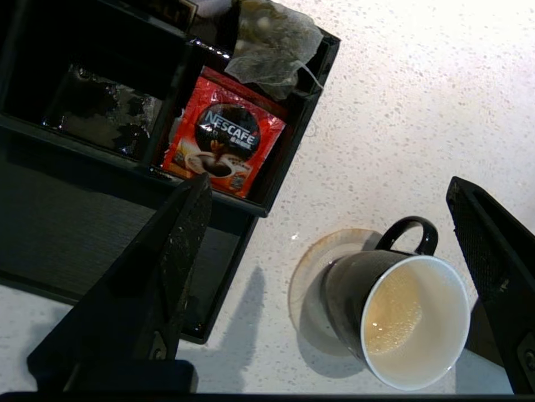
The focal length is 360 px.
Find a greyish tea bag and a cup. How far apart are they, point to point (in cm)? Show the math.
Greyish tea bag: pixel (272, 49), depth ≈ 20.7 cm
Cup: pixel (405, 318), depth ≈ 28.9 cm
Difference across the image ≈ 20.6 cm
Depth difference = 28.9 − 20.7 = 8.2 cm
Distance = √(difference across the image² + depth difference²) = √(20.6² + 8.2²) = 22.2 cm
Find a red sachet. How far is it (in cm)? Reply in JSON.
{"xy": [224, 143], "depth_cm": 25.4}
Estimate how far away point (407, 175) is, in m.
0.362
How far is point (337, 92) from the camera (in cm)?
33.4
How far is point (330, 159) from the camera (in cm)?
33.3
